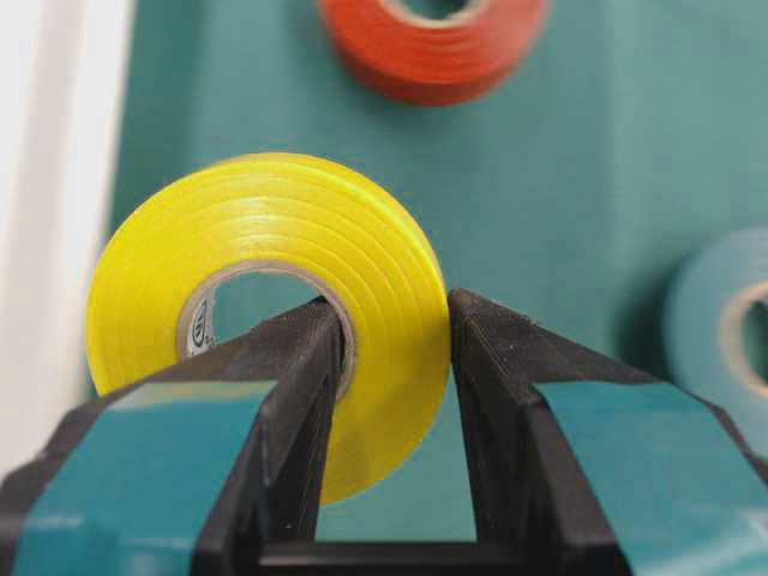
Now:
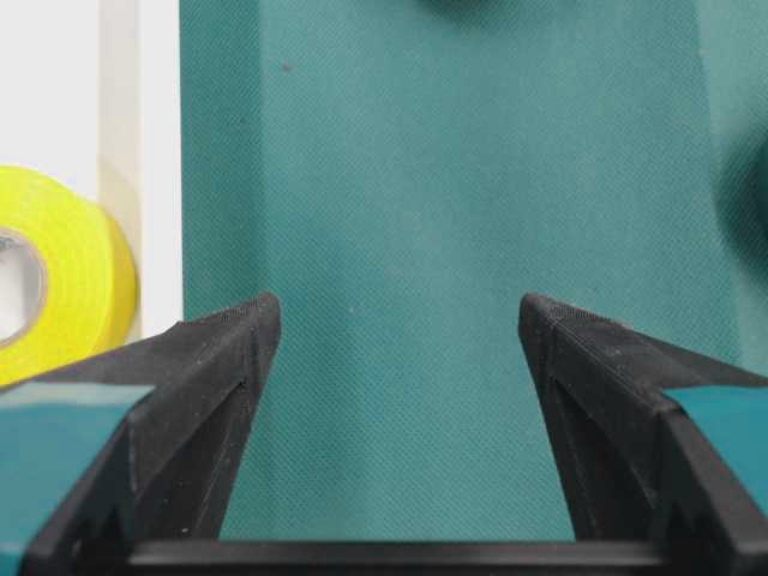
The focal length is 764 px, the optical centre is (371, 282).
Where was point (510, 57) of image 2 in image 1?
[439, 166]
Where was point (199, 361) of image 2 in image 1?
on the gripper
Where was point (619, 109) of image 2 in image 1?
[532, 233]
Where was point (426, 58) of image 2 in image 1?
[361, 154]
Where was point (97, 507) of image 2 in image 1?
on the gripper
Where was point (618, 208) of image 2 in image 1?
hidden
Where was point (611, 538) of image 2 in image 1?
on the gripper
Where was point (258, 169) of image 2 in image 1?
hidden
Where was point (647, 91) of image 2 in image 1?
[559, 221]
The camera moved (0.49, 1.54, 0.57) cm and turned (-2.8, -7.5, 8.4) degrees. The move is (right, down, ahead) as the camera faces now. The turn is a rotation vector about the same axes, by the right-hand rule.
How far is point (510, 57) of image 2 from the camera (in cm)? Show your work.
In image 1: (439, 166)
Lens distortion: small
Without the rotation = (439, 166) rotated by (2.8, 7.5, -8.4) degrees = (521, 109)
Disparity in y = 109 − 57 = 52 px
Pixels from centre = 109 − 282 = -173 px
Depth = (focal length × move down − pixels from centre × move ahead) / disparity = (764 × 1.54 − (-173) × 0.57) / 52 = (1176.56 − (-98.61)) / 52 = 1275.17 / 52 = 24.5 cm
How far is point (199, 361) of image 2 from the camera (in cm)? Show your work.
In image 1: it moves with the camera, so can't triangulate
Estimated depth ≈ 12.2 cm
